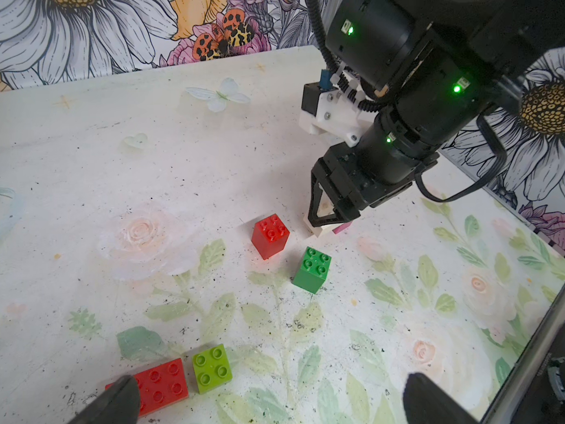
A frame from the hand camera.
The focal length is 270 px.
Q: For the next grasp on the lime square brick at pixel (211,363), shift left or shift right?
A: left
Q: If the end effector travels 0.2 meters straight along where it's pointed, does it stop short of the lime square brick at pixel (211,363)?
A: no
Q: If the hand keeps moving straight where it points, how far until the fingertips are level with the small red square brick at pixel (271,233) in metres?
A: approximately 0.228 meters
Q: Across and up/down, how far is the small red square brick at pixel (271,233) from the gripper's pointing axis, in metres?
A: 0.004 meters left and 0.055 meters down
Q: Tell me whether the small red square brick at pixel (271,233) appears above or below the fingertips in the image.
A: above
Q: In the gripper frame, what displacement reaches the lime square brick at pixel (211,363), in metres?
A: 0.059 meters left, 0.125 meters down and 0.114 meters forward
